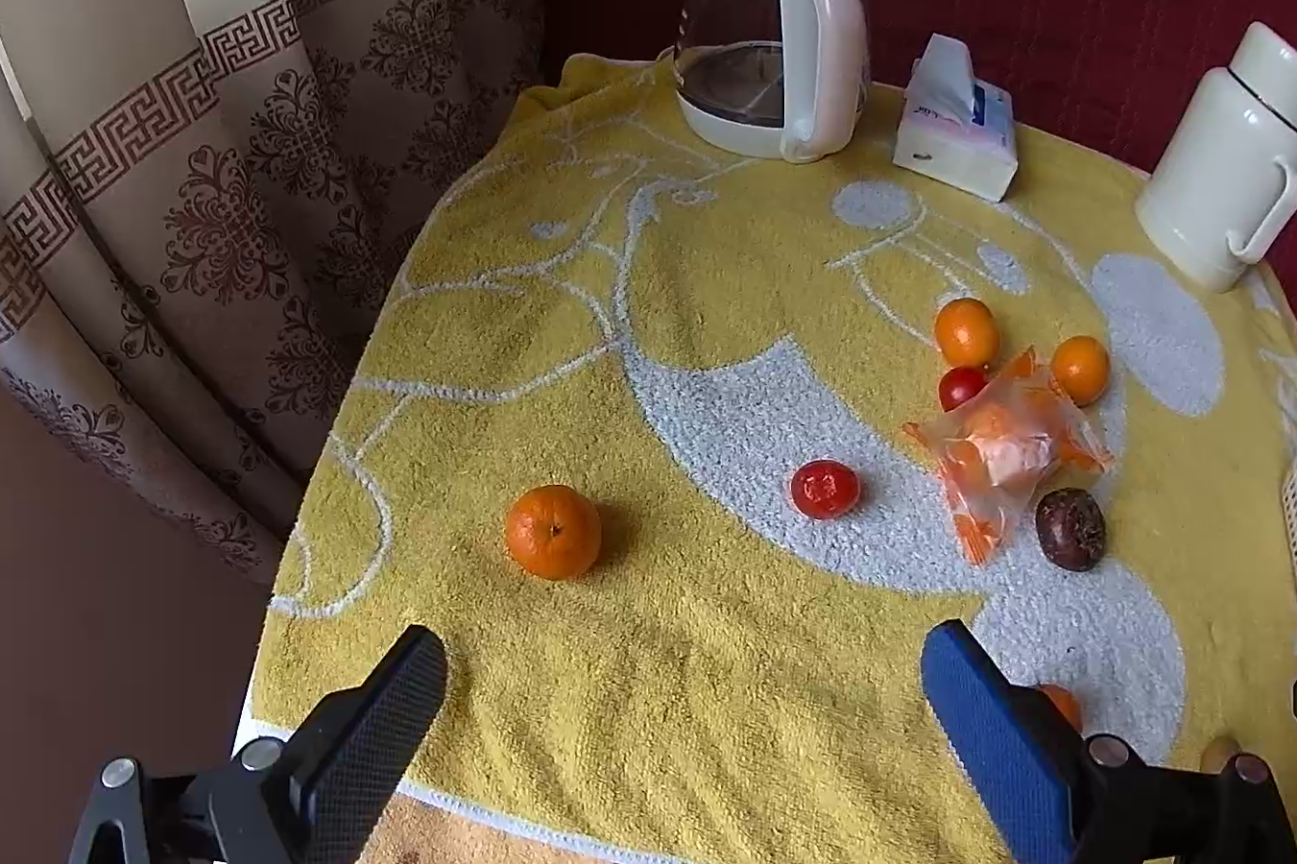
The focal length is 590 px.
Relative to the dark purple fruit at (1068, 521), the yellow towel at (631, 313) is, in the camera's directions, 0.211 m to the left, 0.109 m up and 0.079 m forward.
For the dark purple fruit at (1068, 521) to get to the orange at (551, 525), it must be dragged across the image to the left.
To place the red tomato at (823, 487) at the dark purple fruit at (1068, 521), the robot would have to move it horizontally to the right in the image.
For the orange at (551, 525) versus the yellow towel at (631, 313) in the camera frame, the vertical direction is down.
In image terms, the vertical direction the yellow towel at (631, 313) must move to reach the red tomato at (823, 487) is down.
